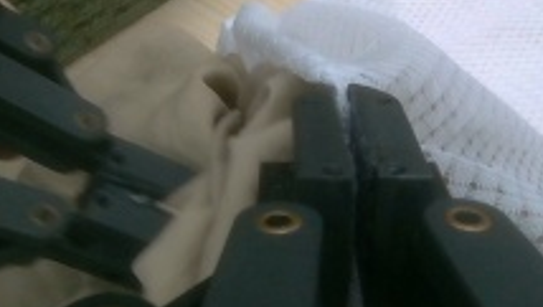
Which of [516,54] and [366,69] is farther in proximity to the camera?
[516,54]

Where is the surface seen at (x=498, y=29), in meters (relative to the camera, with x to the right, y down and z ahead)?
(0.153, -0.084, 0.359)

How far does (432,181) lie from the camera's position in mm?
77

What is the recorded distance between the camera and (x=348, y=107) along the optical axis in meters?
0.109

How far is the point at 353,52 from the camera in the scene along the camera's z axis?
161 mm

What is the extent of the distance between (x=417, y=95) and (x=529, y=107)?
204 mm

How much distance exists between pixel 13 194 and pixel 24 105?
0.021 metres

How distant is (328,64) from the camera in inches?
5.74

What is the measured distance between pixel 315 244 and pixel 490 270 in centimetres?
2.0

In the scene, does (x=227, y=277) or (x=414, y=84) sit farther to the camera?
(x=414, y=84)

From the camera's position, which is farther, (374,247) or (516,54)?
(516,54)

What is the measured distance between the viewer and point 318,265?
6.5 centimetres

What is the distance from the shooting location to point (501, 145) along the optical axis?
0.484 ft

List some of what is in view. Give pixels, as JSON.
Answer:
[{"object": "tan cloth", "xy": [161, 95]}]

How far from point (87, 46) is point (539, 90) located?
283 millimetres

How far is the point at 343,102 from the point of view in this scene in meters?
0.117

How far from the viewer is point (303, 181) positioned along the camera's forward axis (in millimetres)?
79

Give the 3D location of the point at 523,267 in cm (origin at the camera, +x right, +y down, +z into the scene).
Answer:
(2.8, 1.2, 6.1)
